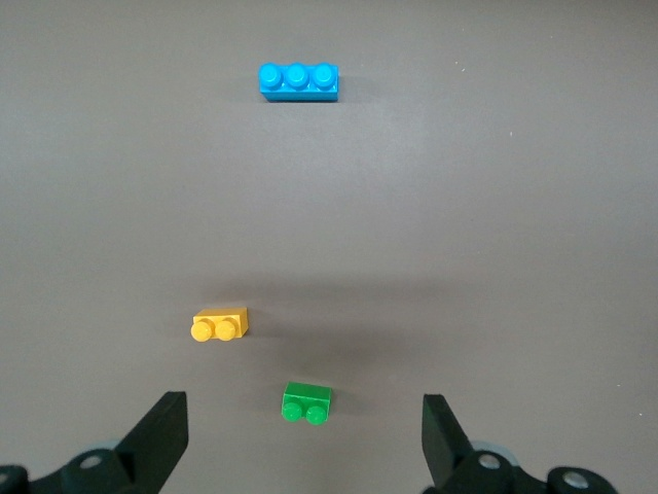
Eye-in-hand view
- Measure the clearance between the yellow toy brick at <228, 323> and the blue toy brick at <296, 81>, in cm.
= 26.9
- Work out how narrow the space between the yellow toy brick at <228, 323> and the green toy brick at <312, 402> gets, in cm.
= 9.5
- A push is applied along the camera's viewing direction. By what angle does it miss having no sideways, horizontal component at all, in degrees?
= 7
